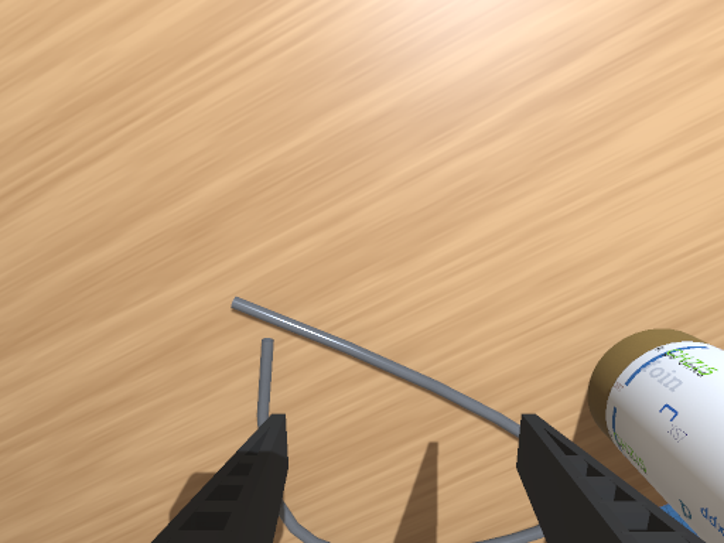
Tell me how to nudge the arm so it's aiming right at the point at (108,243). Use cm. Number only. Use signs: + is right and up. [-11.5, 4.1]
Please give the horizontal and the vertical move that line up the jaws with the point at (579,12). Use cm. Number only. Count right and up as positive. [6.6, 12.5]
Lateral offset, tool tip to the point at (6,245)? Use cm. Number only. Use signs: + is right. -15.7
